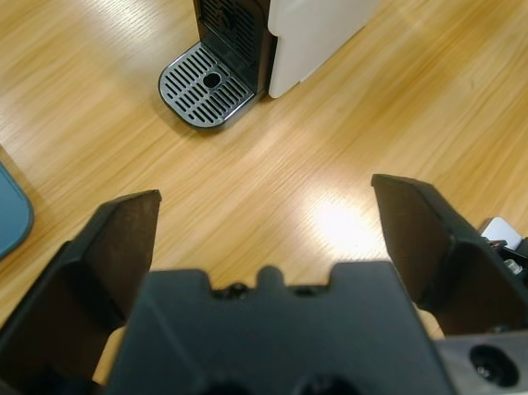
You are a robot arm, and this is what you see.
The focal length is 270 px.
Taking depth into account, the grate at 225,17 and the drip tray at 201,89 are eight centimetres apart.
Measured from the camera, the grate at 225,17 is twenty-three centimetres away.
Of the white coffee machine and the drip tray, the one with the larger depth is the drip tray.
The drip tray measures eight centimetres across.
